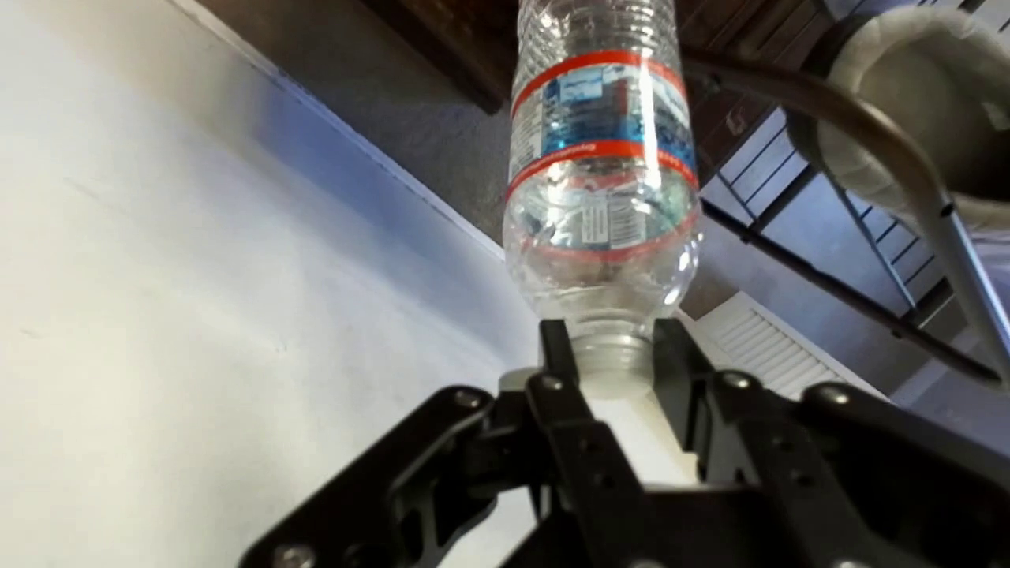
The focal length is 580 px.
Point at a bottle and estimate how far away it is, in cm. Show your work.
Pixel: (604, 158)
Edge pixels: (507, 189), (697, 189)
Apparent size = 697 - 507 = 190 px
True size ≈ 6.0 cm
Depth = focal length * true size / apparent size = 580 * 6.0 / 190 = 18.3 cm
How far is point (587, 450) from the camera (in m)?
0.10
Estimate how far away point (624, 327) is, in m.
0.17
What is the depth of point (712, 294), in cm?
200.9
